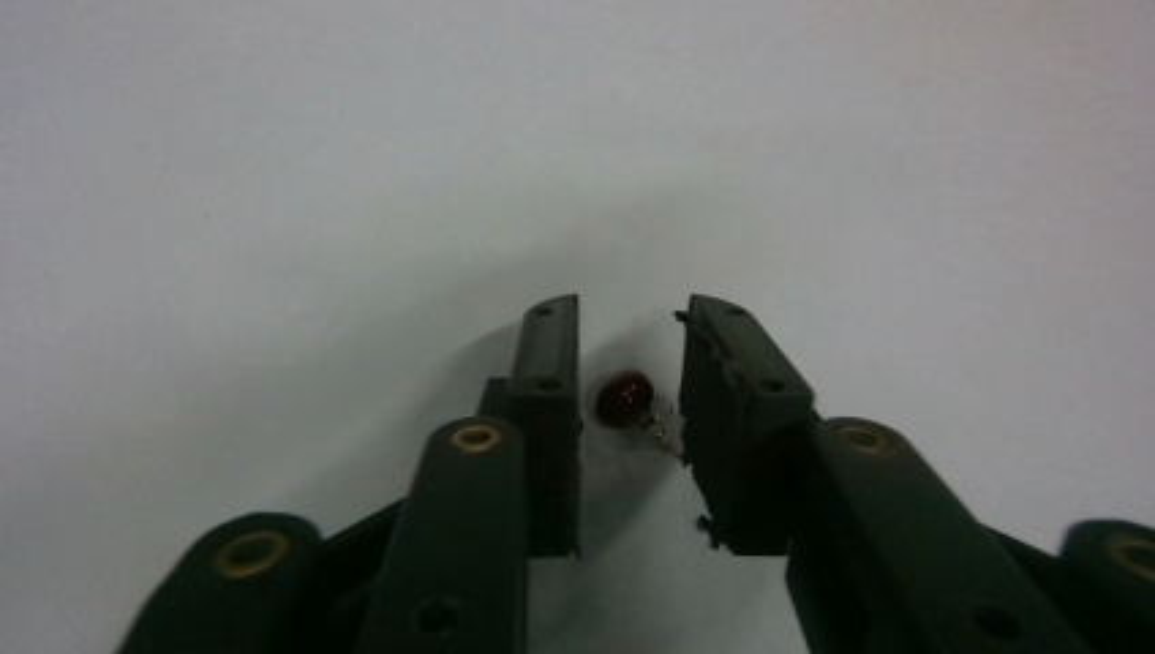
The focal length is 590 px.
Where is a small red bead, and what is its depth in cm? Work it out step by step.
Location: (627, 391)
Endpoints: (597, 399), (652, 399)
Size in pixels = 652 - 597 = 55 px
Actual size ≈ 1.1 cm
Distance = focal length * actual size / size in pixels = 590 * 1.1 / 55 = 11.8 cm
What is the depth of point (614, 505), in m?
0.108
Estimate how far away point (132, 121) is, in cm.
12.9
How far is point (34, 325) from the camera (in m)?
0.111
